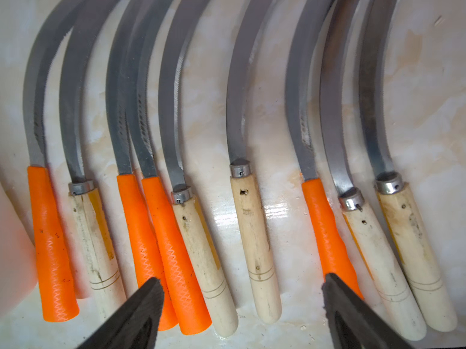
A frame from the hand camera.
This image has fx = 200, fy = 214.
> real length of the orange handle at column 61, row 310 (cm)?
about 14.2 cm
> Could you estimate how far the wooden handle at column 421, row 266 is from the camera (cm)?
about 15.8 cm
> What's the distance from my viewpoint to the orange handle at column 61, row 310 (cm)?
about 19.6 cm
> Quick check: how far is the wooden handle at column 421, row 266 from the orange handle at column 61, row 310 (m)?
about 0.324 m
